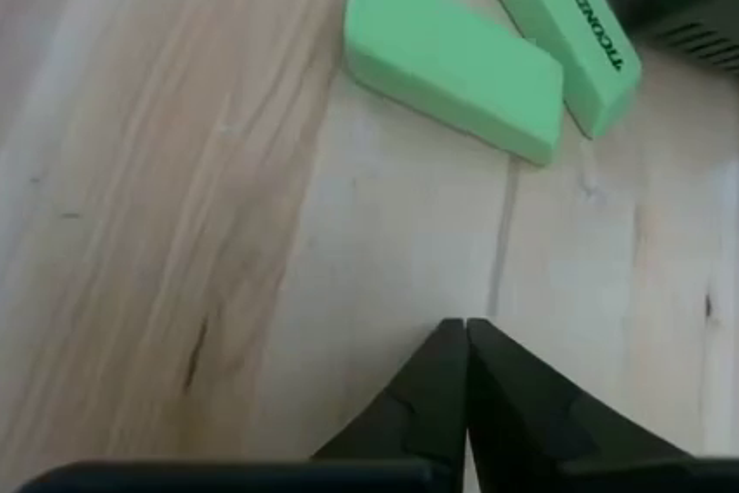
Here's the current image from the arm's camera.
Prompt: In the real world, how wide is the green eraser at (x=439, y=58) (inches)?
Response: 1.0 inches wide.

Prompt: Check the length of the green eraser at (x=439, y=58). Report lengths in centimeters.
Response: It's 5.4 centimeters long.

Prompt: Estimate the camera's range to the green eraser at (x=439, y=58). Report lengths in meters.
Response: Roughly 0.119 meters from the viewpoint.

